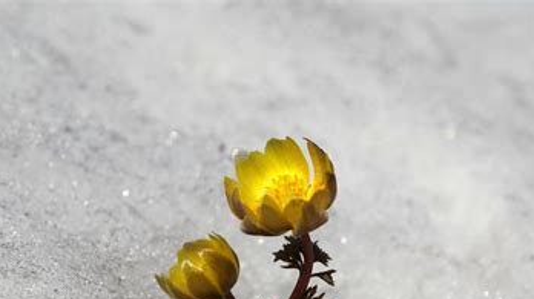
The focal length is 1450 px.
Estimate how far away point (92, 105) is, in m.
0.575
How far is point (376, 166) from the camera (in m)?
0.594
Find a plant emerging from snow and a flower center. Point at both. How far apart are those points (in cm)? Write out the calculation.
Plant emerging from snow: at (218, 264), depth: about 43.9 cm
Flower center: at (287, 187), depth: about 43.8 cm
Offset in the image plane: about 3.1 cm
Depth offset = 43.9 - 43.8 = 0.1 cm
Distance = sqrt(offset in the image plane^2 + depth offset^2) = sqrt(3.1^2 + 0.1^2) = 3.1 cm
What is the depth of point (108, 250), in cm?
50.0
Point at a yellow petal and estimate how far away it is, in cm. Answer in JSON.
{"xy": [321, 169], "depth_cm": 42.9}
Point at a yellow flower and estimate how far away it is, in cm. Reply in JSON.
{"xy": [281, 189], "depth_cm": 43.9}
